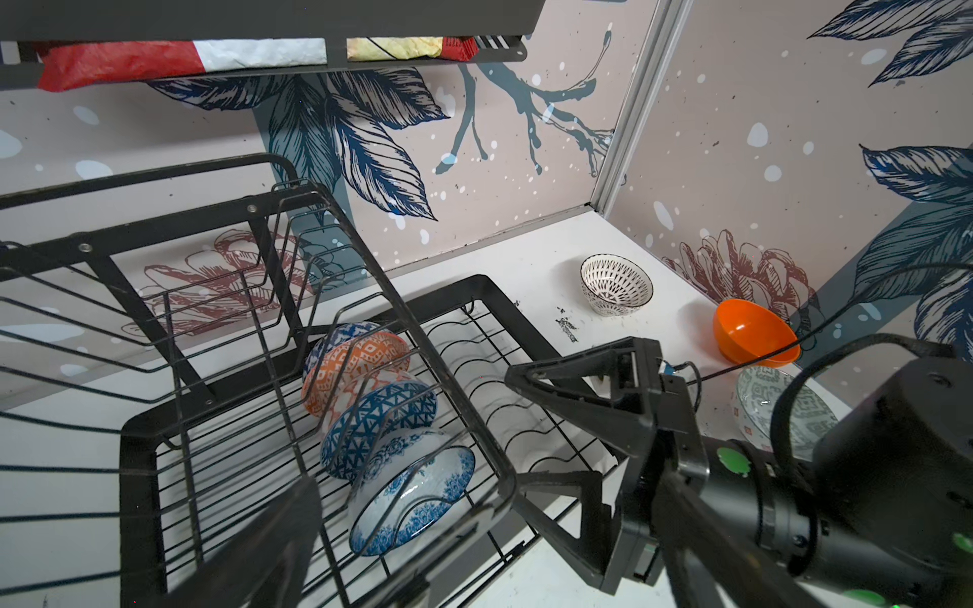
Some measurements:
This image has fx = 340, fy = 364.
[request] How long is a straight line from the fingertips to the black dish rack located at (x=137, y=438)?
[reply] about 41.8 cm
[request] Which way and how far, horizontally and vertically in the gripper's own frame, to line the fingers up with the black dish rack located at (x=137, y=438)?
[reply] 33.4 cm left and 17.5 cm down
